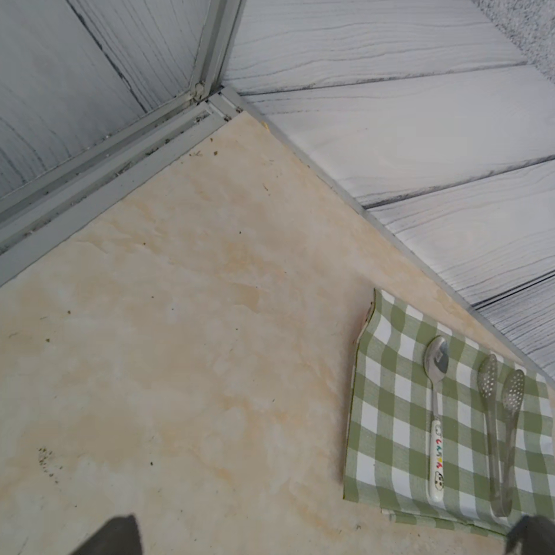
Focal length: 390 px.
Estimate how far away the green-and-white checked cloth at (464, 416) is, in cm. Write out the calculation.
Actual span ~ 21.7 cm
Edges: (451, 529), (473, 340)
Span in the image = sqrt((473 - 451)**2 + (529 - 340)**2) = 190 px
Distance = focal length * actual span / span in the image = 390 * 21.7 / 190 = 44.5 cm
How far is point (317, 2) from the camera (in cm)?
41.5
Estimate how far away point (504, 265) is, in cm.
53.1
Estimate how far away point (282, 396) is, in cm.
38.5
